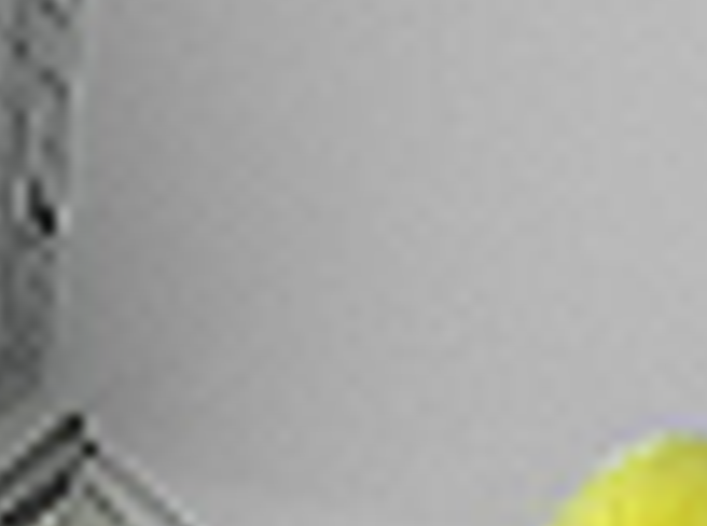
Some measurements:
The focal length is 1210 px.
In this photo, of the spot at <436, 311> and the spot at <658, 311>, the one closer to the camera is the spot at <658, 311>.
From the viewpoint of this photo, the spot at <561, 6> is 67.7 centimeters away.
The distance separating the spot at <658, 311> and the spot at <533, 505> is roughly 30.3 centimeters.
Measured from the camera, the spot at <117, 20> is 101.4 centimeters away.
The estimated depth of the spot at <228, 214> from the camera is 107.0 centimeters.
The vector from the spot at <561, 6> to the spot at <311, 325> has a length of 48.1 centimeters.
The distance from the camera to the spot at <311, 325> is 108.8 centimeters.
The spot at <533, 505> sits 101.4 centimeters from the camera.
